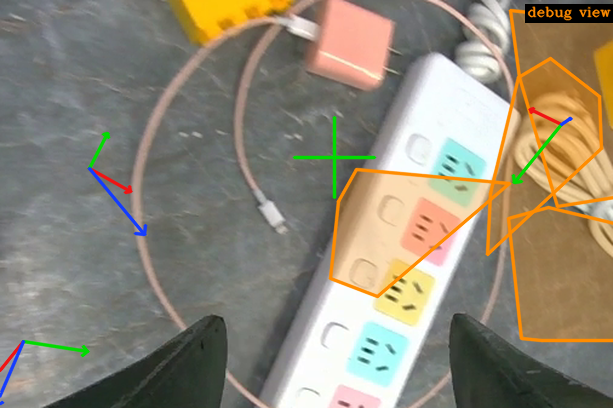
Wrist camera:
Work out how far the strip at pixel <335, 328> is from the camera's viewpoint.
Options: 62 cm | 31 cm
31 cm
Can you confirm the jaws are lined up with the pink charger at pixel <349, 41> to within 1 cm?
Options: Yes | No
No
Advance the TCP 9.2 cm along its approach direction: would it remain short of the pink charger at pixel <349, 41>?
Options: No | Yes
Yes
